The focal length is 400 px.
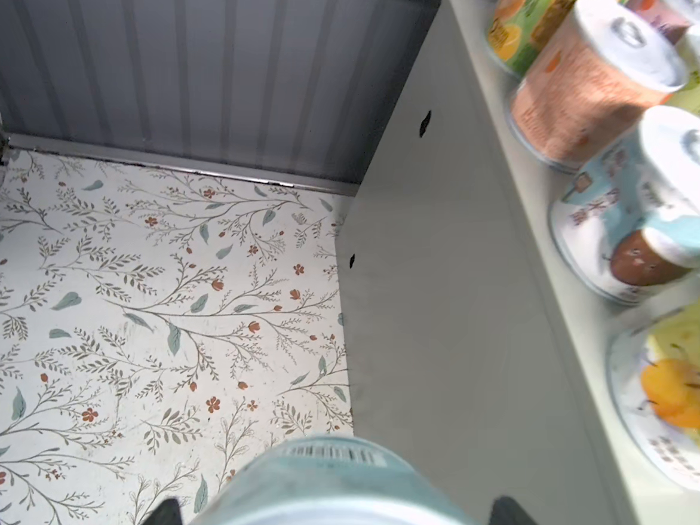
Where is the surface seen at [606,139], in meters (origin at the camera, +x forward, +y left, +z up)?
(0.254, -0.154, 0.068)

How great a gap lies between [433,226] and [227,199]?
1.233ft

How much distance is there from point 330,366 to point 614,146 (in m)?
0.398

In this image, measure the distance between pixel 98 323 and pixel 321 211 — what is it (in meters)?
0.348

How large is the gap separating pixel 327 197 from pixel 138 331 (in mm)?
346

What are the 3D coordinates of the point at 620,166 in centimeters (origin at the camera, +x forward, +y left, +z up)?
(20.7, -13.3, 4.3)

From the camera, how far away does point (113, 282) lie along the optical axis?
0.495 meters

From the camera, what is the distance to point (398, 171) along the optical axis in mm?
422

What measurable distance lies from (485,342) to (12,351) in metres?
0.489

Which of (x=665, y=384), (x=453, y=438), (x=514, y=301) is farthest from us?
(x=453, y=438)

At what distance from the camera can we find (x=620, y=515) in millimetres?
171

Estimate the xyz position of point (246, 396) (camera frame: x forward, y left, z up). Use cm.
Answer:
(47.5, 12.7, -15.4)

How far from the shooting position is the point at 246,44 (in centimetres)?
52.1

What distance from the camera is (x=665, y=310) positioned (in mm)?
237

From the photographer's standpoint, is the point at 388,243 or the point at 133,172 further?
the point at 133,172

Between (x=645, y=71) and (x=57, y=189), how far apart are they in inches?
24.92

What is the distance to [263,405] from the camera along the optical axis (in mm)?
475

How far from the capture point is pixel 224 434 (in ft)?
1.463

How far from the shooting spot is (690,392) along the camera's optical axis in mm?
168

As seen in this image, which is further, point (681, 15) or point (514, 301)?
point (681, 15)

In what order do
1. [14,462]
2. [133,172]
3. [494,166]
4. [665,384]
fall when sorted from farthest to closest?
[133,172] > [14,462] > [494,166] > [665,384]

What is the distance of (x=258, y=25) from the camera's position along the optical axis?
50.3cm

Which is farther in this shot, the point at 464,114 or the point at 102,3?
the point at 102,3
